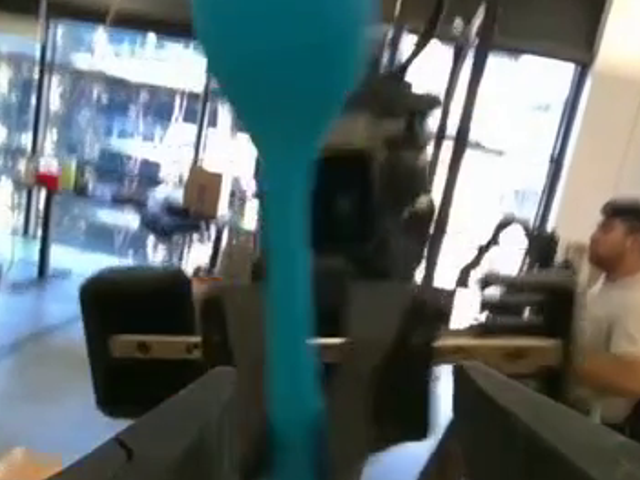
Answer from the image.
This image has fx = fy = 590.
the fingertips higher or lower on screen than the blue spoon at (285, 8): lower
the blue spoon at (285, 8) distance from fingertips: 81 mm
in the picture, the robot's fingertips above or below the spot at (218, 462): above
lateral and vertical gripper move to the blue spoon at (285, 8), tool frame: 13 mm left, 69 mm up
